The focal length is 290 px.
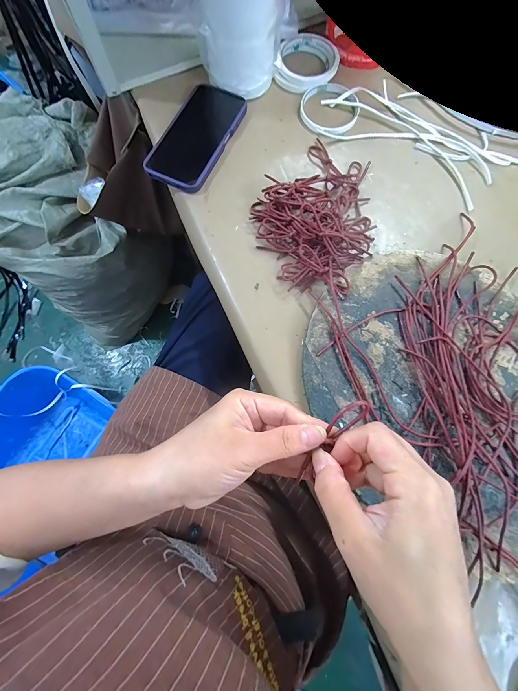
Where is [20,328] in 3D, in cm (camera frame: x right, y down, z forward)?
(-84.2, -6.0, 100.9)

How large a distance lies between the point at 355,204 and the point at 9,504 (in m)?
0.458

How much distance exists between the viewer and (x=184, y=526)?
0.301 meters

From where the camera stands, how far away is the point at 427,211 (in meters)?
0.368

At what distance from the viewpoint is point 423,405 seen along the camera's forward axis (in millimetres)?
301

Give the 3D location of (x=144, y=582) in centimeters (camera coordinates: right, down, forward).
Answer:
(-8.2, 17.0, 20.6)

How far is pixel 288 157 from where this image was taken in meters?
0.379

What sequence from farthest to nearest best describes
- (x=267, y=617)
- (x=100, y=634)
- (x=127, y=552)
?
1. (x=267, y=617)
2. (x=127, y=552)
3. (x=100, y=634)

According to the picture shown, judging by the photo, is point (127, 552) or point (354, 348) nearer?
point (127, 552)

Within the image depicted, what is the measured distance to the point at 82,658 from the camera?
16.0 cm

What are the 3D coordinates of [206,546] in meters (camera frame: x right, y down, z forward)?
(-0.054, 0.207, 0.294)

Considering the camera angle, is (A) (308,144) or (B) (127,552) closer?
(B) (127,552)

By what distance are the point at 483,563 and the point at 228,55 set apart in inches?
24.05

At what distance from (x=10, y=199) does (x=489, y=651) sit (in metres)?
1.037

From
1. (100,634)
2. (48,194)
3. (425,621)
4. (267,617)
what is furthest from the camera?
(48,194)

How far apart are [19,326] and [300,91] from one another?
1128 mm

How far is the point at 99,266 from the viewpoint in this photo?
0.693 meters

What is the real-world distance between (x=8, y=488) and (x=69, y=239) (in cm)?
62.3

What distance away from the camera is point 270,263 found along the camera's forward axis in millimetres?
351

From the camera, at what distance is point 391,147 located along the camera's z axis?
1.261ft

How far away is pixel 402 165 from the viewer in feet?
1.243

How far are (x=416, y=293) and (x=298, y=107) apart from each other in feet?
1.006
